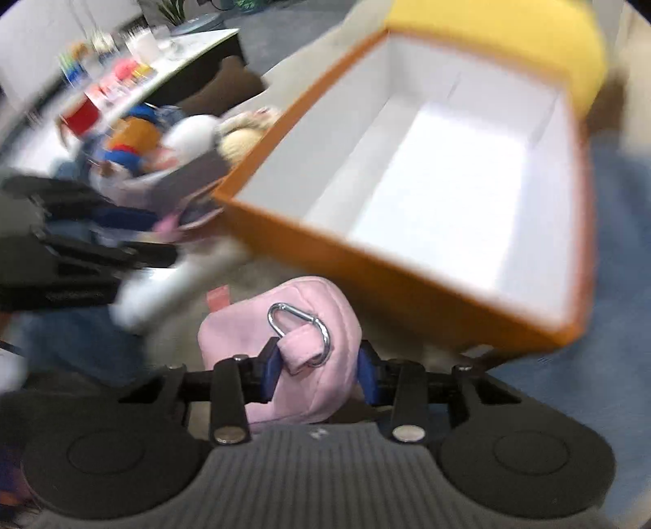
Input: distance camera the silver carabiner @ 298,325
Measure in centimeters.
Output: 14.2 cm
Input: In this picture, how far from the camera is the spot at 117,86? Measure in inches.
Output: 23.7 in
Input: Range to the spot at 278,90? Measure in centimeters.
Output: 45.5 cm
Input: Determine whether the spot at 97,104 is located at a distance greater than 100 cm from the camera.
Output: no
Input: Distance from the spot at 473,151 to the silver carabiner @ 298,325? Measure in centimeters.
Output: 30.4 cm
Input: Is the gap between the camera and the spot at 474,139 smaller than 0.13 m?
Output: no
